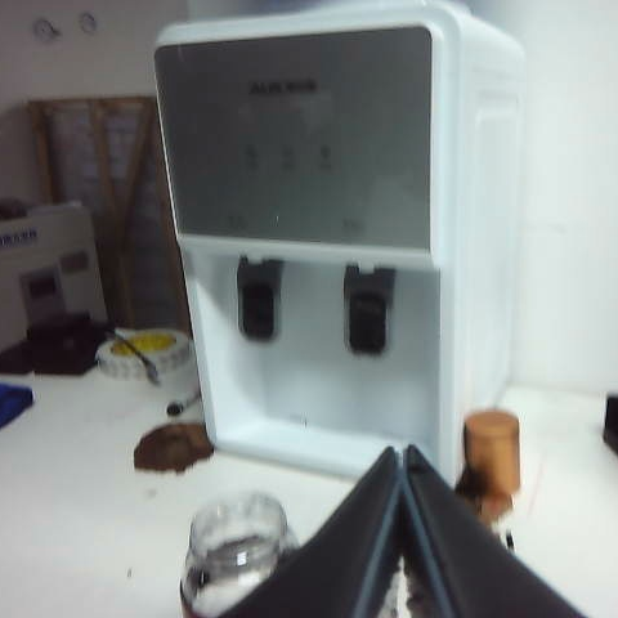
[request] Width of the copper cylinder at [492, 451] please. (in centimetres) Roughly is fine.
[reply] 4 cm
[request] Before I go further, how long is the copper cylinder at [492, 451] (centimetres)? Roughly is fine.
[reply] 7 cm
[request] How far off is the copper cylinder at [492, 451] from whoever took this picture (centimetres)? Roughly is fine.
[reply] 49 cm
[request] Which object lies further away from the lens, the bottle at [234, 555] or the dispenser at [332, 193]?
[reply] the dispenser
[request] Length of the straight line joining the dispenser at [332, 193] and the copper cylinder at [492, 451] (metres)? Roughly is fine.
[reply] 0.25 m
